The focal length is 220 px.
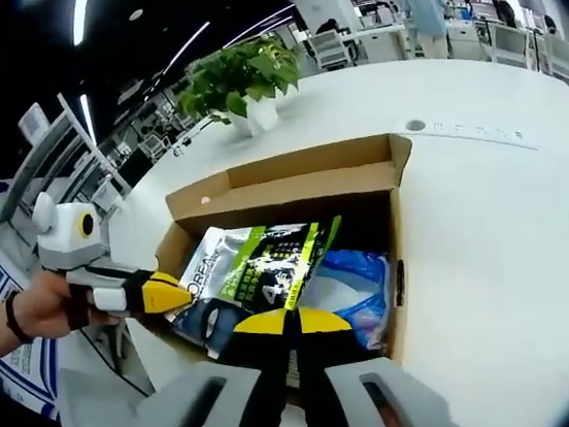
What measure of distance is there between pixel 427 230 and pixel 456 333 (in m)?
0.118

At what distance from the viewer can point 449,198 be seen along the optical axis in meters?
0.208

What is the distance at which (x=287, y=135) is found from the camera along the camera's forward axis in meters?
0.527

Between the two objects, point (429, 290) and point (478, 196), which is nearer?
point (429, 290)

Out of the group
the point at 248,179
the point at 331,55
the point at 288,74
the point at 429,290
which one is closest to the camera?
the point at 429,290

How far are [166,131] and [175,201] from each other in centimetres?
606.0

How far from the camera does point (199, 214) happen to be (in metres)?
0.269

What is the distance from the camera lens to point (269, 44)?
46.5 cm

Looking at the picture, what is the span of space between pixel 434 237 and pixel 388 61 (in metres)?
2.997

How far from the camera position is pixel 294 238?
16.2 centimetres

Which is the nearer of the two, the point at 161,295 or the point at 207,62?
the point at 161,295

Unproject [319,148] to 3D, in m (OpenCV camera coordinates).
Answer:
(0.052, -0.099, 0.317)

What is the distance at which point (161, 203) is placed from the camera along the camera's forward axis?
0.679 m

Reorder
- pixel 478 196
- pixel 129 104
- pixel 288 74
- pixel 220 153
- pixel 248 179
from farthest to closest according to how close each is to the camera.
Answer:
pixel 129 104, pixel 220 153, pixel 288 74, pixel 248 179, pixel 478 196

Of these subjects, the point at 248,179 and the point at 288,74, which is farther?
the point at 288,74

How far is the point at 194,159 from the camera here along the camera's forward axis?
81.7cm

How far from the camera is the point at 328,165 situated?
321 millimetres

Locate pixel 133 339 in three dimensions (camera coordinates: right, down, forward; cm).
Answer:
(-30.1, 24.8, 29.7)

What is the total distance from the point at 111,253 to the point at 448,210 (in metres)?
1.061

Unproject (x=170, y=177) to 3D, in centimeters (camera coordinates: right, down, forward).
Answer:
(-49.5, -15.4, 84.4)

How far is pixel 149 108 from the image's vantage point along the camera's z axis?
4.890 metres

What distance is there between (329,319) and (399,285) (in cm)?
5.1

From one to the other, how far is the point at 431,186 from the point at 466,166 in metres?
0.071
